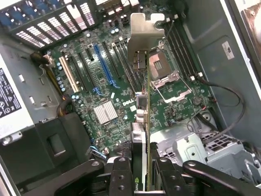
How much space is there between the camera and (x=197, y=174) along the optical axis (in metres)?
0.092

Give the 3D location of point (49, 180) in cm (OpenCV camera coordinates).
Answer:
(-12.6, 12.5, 24.8)

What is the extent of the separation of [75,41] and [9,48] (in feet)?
0.476

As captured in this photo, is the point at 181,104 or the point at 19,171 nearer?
the point at 19,171

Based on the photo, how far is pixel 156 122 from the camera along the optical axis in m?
0.384

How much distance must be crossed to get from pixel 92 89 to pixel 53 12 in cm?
16.9

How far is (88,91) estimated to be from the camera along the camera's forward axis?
1.234 ft

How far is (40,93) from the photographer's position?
0.970 ft

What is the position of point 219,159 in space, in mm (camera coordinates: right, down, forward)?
(174, 116, 310)

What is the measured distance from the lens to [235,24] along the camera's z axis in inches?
9.20

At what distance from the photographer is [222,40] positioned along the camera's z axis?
0.920ft

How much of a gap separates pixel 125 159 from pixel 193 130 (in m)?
0.334

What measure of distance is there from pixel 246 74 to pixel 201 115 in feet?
0.535

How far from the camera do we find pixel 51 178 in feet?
0.807

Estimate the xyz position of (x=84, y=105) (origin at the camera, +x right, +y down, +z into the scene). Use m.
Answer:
(-0.107, 0.013, 0.376)

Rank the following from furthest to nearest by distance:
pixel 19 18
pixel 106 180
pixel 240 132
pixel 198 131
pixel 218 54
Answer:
pixel 198 131 → pixel 240 132 → pixel 218 54 → pixel 19 18 → pixel 106 180

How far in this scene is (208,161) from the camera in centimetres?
31.1

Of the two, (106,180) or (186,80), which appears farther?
(186,80)

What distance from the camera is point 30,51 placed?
1.059ft

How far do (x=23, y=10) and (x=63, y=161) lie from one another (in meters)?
0.244

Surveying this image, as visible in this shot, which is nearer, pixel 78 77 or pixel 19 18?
pixel 19 18

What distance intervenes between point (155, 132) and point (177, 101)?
3.57 inches

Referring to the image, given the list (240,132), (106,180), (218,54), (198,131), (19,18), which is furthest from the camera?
(198,131)
